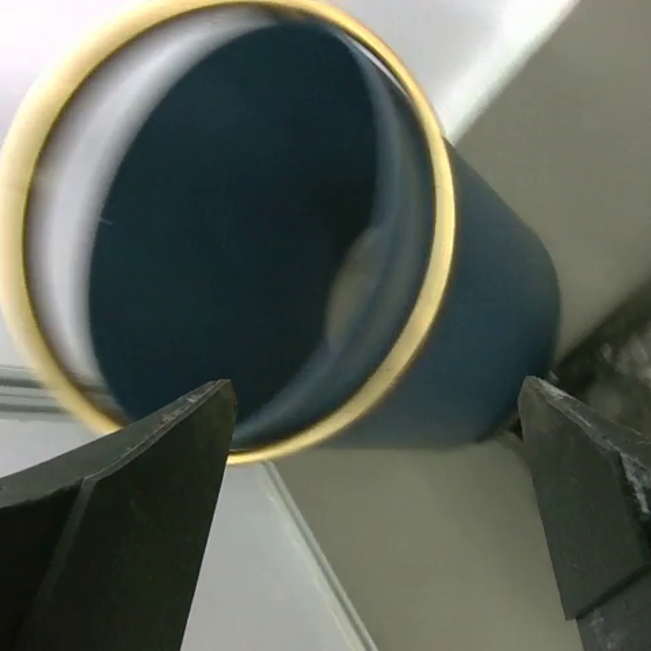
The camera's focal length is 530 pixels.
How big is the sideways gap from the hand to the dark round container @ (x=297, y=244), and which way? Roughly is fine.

Just about 6 cm left.

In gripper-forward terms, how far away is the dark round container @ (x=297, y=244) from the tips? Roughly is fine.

I'd say 24 cm.

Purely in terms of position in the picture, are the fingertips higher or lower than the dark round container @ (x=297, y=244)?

In the picture, the fingertips appear lower than the dark round container @ (x=297, y=244).

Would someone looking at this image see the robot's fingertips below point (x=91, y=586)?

No.

